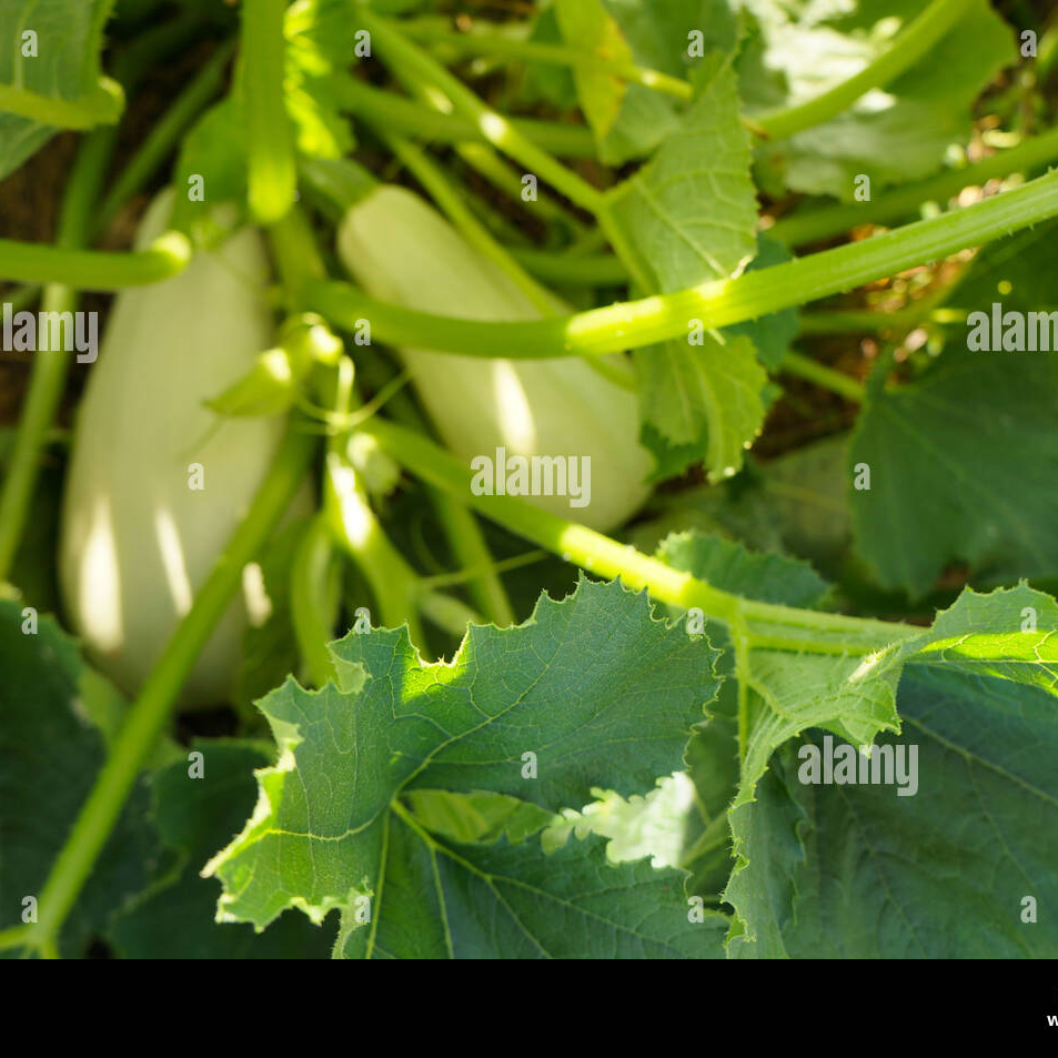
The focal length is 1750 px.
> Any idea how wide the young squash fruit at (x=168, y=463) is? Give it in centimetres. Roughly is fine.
8 centimetres
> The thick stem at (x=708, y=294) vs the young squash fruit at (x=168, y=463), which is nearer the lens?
the thick stem
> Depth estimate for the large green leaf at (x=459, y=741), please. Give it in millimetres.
552 millimetres
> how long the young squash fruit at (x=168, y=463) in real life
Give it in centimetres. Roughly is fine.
21 centimetres
